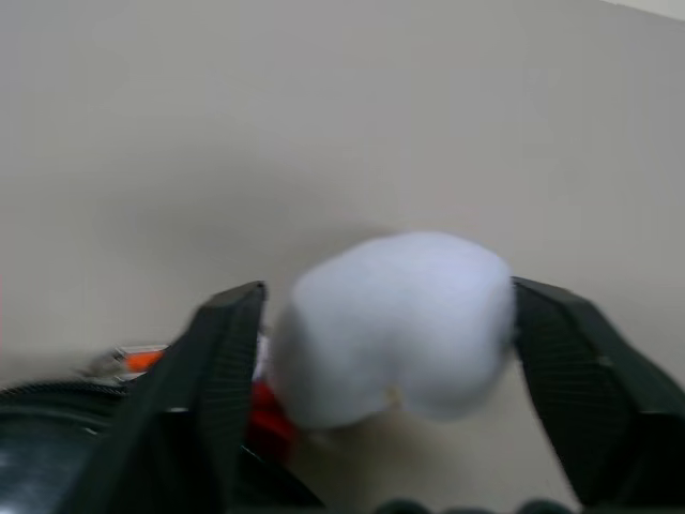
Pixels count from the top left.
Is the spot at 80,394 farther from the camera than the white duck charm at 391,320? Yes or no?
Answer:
yes
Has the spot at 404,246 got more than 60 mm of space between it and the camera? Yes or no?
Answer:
yes
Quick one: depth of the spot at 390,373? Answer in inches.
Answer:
about 3.5 in
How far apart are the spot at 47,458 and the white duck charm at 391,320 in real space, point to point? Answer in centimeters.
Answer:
about 9.3 cm
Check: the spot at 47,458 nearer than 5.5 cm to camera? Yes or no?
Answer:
no
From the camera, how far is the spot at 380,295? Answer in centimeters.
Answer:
about 8.8 cm
